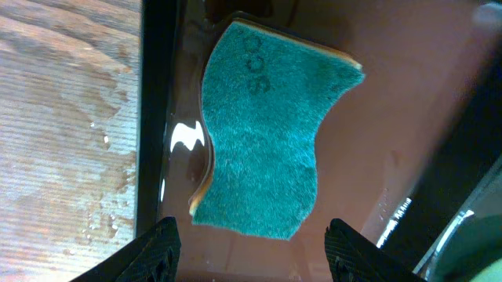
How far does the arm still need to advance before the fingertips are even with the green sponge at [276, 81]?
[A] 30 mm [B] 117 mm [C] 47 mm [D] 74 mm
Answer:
C
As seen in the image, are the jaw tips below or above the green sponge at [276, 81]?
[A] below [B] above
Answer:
A
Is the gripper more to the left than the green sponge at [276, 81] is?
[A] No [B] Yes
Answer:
B
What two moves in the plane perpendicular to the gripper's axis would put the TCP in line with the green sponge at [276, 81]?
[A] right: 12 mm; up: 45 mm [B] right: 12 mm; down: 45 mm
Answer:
A
